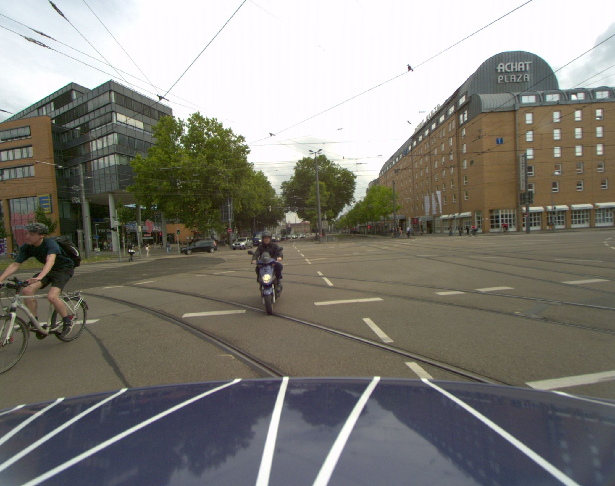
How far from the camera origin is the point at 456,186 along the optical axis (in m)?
54.1

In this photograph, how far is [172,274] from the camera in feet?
43.6

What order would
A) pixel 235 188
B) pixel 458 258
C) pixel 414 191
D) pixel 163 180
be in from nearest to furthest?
1. pixel 458 258
2. pixel 163 180
3. pixel 235 188
4. pixel 414 191

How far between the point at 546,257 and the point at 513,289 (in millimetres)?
8608

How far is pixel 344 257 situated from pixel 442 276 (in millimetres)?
8565

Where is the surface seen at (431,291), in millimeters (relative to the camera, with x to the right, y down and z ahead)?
(3362, 1362, 7790)

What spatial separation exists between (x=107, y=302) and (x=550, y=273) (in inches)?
568

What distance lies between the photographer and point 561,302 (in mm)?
6355

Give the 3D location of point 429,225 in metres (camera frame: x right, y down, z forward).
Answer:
(27.25, -3.86, 63.72)

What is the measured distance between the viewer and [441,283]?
8897 mm

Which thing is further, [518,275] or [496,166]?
[496,166]

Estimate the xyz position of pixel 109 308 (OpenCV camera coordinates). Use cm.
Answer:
(-545, 179, 692)

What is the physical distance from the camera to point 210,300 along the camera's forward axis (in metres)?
7.32

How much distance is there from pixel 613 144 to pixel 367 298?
210 ft

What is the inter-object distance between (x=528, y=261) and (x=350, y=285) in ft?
31.0

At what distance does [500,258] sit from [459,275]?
6060 millimetres

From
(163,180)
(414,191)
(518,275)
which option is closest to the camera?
(518,275)

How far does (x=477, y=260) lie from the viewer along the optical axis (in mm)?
14332

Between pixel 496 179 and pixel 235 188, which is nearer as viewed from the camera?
pixel 235 188

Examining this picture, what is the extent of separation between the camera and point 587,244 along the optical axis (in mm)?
19682

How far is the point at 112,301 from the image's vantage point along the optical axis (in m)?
7.66

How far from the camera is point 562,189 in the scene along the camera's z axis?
46.7 metres

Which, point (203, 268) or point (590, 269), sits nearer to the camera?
point (590, 269)
